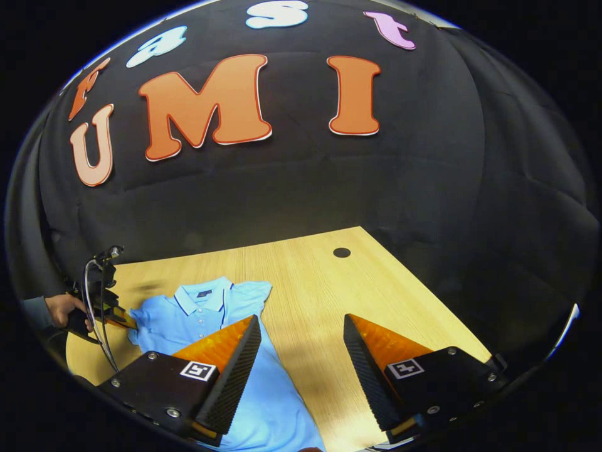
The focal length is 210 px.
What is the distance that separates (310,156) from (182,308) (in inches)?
21.42

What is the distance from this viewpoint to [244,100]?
15.53 inches

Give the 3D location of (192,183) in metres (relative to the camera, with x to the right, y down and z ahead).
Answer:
(-0.298, -0.134, 0.487)

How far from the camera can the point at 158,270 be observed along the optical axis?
20.77 inches

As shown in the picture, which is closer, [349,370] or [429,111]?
[349,370]

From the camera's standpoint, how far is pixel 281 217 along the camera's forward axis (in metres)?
0.614

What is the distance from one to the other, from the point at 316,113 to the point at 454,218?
60.2 centimetres

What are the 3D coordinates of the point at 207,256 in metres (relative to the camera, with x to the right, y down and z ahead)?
(-0.304, 0.111, 0.600)

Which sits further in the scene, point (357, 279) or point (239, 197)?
point (239, 197)

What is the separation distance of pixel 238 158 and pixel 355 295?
472 mm

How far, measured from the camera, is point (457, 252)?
606 millimetres

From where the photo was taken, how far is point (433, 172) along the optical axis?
1.787 ft

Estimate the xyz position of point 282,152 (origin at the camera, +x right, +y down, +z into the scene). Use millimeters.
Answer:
(-48, -220, 499)

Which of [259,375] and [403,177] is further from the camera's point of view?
[403,177]

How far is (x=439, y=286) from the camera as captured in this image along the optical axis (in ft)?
2.251

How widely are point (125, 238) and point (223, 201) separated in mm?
417

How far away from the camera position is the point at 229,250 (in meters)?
0.630

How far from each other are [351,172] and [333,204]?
13.0 cm

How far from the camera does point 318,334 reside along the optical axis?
0.317m

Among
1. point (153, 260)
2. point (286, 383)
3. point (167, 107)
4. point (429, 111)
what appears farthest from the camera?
point (153, 260)

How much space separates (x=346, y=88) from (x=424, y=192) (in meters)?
0.447

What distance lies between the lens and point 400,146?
541mm

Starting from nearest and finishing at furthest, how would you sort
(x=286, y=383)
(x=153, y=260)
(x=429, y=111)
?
(x=286, y=383) < (x=429, y=111) < (x=153, y=260)
